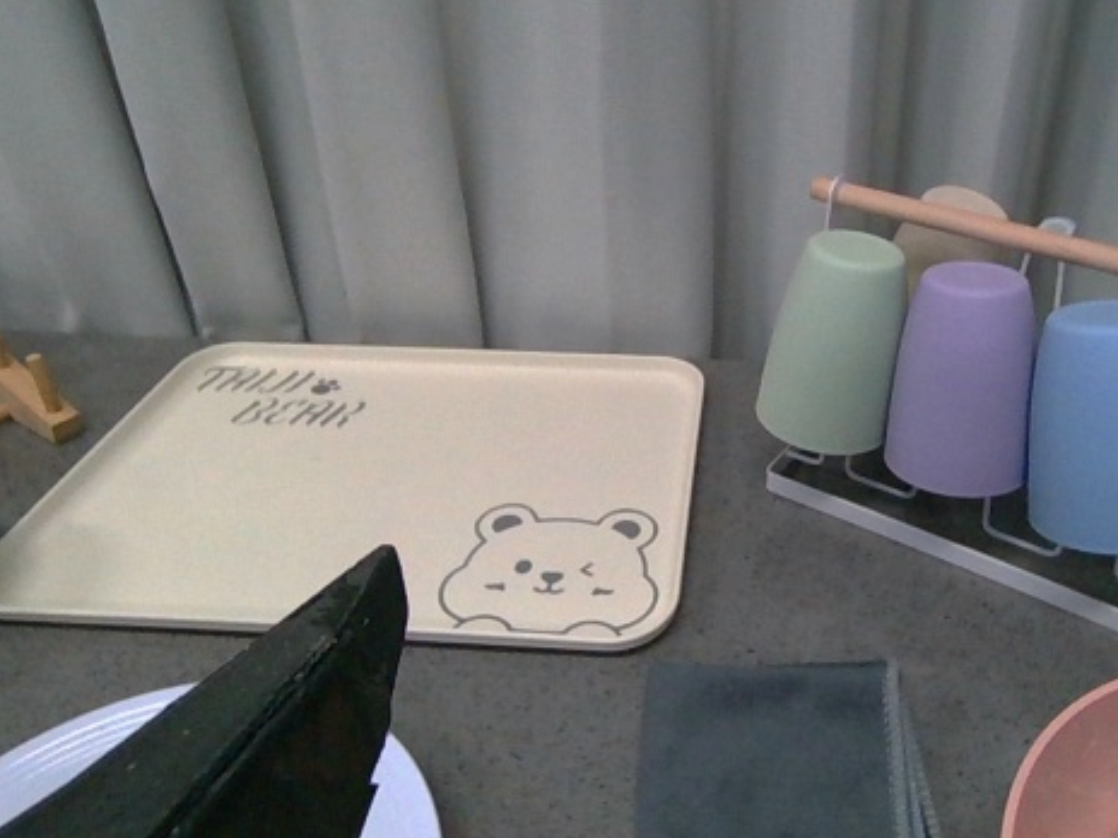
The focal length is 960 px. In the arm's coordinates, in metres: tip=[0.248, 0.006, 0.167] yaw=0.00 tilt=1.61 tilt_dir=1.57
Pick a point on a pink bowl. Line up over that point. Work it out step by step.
Pink bowl: pixel (1114, 742)
Where the gripper would land: below the image
Gap right in the image ~ 0.138 m
Gap up in the image ~ 0.164 m
Image right, in the arm's axes = (cos(yaw), sin(yaw)) = (cos(0.00), sin(0.00)) = (1.000, 0.000)
Image up, in the arm's axes = (-sin(yaw), cos(yaw)) = (0.000, 1.000)
Move = gap right * image right + gap up * image up = 0.138 * (1.000, 0.000) + 0.164 * (0.000, 1.000) = (0.138, 0.164) m
Target = tip + move = (0.248, 0.006) + (0.138, 0.164) = (0.386, 0.170) m
Length of the move = sqrt(0.138**2 + 0.164**2) = 0.214 m
Lined up already (within 0.02 m)? 0.214 >= 0.02, so no
